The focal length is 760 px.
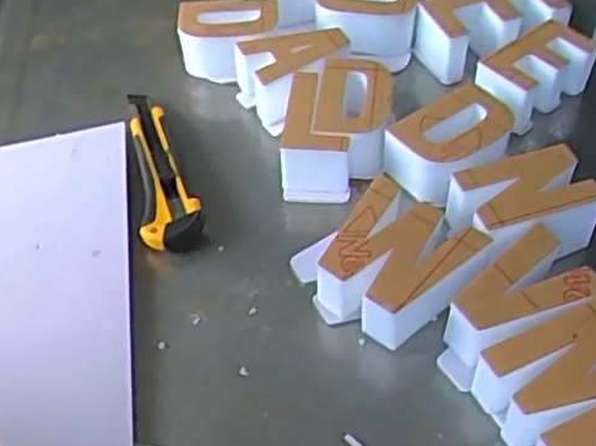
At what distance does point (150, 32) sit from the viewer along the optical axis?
684 millimetres

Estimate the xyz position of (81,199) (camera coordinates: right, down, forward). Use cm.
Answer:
(-15.8, -1.7, 54.9)

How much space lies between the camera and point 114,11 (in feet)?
2.333

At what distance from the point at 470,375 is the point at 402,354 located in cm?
4.3

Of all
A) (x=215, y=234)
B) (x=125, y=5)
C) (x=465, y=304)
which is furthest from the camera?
(x=125, y=5)

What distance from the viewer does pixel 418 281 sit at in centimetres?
44.1

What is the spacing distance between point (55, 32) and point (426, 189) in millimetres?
378

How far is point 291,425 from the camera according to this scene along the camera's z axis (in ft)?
1.419

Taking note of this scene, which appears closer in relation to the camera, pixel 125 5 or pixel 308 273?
pixel 308 273

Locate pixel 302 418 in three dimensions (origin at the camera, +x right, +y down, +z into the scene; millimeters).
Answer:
(2, 112, 436)

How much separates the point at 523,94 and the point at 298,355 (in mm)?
258

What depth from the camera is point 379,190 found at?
0.484m

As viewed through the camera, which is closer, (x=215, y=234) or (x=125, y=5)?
(x=215, y=234)

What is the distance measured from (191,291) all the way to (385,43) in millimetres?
287

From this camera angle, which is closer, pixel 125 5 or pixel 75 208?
pixel 75 208

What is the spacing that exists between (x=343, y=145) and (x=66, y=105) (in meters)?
0.241

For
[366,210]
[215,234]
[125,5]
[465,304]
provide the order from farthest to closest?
[125,5] > [215,234] > [366,210] > [465,304]

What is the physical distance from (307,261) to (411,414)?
122 mm

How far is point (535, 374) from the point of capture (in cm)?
40.0

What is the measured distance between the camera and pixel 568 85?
593mm

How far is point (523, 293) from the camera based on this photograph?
431 mm

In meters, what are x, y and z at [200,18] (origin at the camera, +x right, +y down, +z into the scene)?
(-0.080, -0.168, 0.620)

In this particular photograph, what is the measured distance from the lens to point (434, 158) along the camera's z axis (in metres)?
0.508
